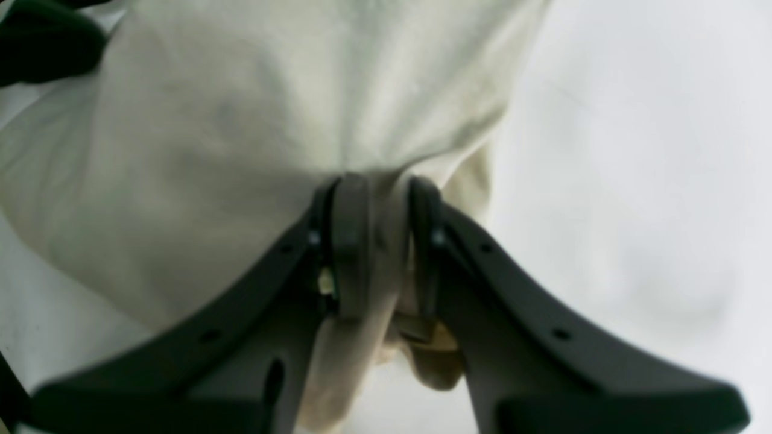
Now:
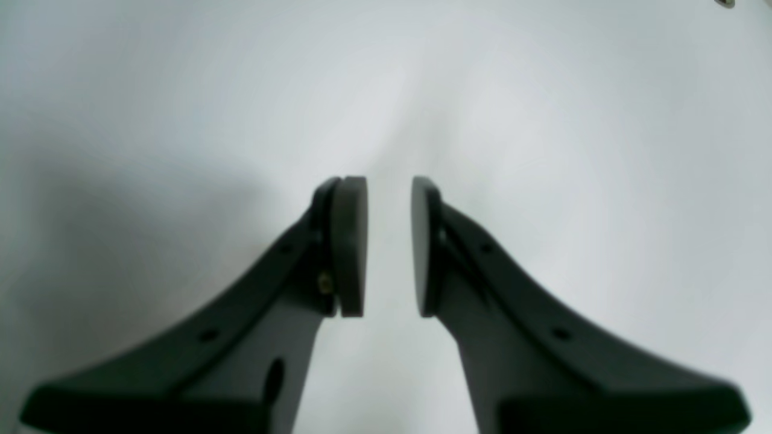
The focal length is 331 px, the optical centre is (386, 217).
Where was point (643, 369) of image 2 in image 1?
on the gripper
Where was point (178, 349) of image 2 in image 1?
on the gripper
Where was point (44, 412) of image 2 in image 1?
on the gripper
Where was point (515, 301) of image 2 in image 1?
on the gripper
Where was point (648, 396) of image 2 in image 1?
on the gripper
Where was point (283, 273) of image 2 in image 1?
on the gripper
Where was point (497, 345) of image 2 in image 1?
on the gripper
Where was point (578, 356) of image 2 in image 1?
on the gripper
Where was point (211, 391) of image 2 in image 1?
on the gripper
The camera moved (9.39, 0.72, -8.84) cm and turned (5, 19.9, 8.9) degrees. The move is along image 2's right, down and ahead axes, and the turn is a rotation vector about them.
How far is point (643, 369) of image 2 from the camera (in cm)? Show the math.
Same point in image 1: it moves with the camera, so can't triangulate
Depth by eye ≈ 4.9 cm
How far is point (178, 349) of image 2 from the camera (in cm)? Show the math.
Same point in image 1: it moves with the camera, so can't triangulate
Depth by eye ≈ 5.2 cm
